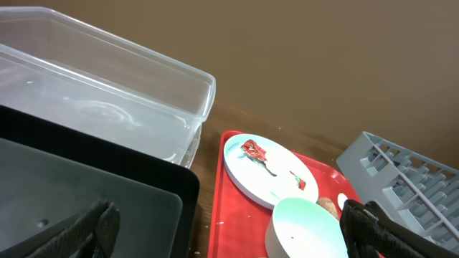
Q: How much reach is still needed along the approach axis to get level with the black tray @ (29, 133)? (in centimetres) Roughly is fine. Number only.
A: 17
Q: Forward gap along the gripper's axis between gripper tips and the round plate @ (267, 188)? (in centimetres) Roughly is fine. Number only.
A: 23
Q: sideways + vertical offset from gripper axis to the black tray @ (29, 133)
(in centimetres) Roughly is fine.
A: 23 left; 5 down
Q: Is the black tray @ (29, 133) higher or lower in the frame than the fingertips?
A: Higher
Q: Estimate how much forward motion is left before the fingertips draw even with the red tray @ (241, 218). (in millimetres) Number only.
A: 161
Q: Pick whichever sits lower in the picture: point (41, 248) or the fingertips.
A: Point (41, 248)
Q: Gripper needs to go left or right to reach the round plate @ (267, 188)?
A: right
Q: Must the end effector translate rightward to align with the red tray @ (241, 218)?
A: Yes
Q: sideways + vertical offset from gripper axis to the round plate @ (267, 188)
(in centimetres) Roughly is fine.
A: 6 right; 18 down
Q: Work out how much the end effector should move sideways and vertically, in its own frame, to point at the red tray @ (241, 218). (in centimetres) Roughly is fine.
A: 2 right; 18 down
